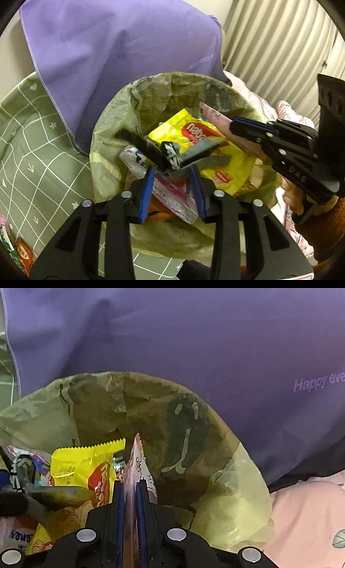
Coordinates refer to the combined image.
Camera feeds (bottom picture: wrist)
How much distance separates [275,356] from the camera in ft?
1.166

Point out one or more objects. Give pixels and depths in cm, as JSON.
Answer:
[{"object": "pink wrapper", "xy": [139, 462], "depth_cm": 13.1}]

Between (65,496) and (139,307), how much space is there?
21.5 cm

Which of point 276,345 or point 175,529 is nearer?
point 175,529

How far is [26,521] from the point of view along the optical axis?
0.450ft

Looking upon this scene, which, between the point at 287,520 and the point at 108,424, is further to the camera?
the point at 287,520

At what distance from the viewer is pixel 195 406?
158 mm

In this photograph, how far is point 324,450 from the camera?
0.511 m

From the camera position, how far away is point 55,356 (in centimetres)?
25.4

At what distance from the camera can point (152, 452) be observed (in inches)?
7.25

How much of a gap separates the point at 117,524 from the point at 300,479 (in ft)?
1.820

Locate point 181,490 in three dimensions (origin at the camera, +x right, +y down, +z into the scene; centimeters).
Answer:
(0.6, 3.8, 14.4)

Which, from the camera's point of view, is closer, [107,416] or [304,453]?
[107,416]

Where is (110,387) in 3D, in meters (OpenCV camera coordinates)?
(-0.051, -0.034, 0.193)

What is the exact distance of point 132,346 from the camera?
0.871 feet

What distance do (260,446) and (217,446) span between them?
33.4 centimetres

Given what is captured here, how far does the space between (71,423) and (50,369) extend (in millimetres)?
97

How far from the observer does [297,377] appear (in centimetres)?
40.1
